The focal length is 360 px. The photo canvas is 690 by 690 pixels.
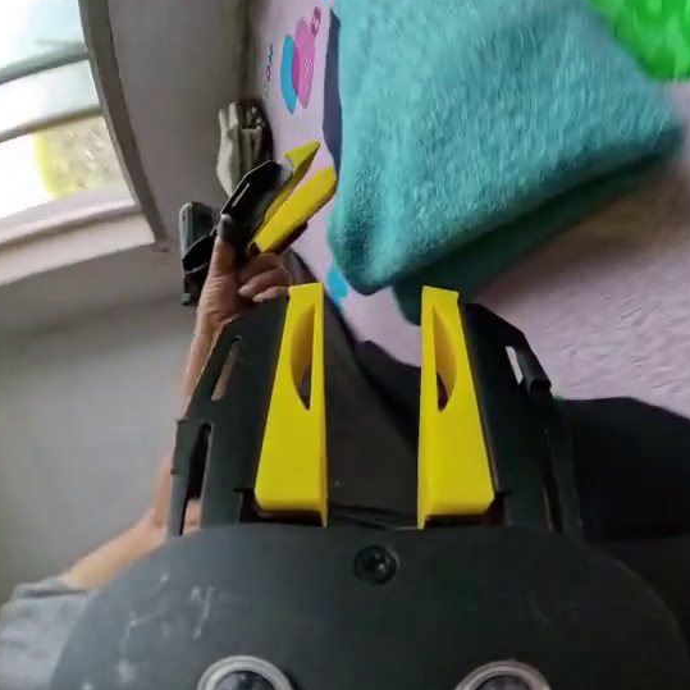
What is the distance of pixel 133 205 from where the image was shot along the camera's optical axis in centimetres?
163.7

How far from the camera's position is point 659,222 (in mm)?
125

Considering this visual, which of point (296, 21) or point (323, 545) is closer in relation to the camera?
point (323, 545)

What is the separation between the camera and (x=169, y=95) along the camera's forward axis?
0.954 metres

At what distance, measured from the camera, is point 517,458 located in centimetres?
6.9

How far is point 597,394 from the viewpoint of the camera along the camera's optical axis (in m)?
0.196

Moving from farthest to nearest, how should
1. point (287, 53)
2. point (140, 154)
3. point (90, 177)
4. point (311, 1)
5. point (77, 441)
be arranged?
point (77, 441) → point (90, 177) → point (140, 154) → point (287, 53) → point (311, 1)

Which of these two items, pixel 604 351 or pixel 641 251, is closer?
pixel 641 251

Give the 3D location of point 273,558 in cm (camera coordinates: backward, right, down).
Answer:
(-5.1, -1.2, 3.4)

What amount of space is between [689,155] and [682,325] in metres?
0.084

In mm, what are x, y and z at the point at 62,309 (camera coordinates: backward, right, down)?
(-1883, -1796, -151)

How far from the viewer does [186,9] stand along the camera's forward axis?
26.88 inches

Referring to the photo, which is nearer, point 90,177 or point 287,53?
point 287,53

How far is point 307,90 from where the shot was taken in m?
0.503

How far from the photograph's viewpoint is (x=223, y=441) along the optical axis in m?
0.075

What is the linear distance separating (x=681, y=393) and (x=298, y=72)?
2.281ft

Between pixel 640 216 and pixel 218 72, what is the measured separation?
4.271ft

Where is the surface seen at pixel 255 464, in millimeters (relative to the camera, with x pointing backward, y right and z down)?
(-71, -18, 25)

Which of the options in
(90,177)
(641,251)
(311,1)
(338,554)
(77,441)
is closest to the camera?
(338,554)

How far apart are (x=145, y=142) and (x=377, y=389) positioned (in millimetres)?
1300

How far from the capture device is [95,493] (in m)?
1.807

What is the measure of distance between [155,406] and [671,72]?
238.2cm

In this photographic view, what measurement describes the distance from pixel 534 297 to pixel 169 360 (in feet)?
7.405
